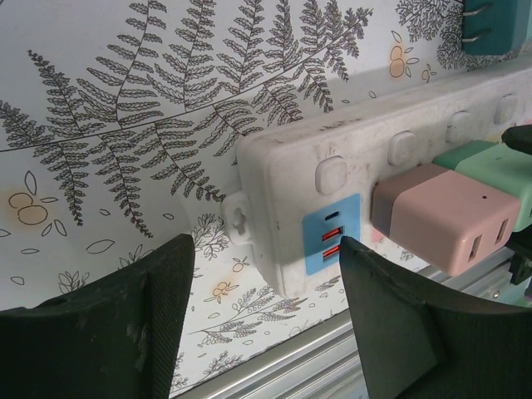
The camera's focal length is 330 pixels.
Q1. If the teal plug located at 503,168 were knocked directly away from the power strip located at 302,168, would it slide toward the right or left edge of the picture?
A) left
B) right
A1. B)

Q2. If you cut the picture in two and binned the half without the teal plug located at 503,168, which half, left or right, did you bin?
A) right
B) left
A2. B)

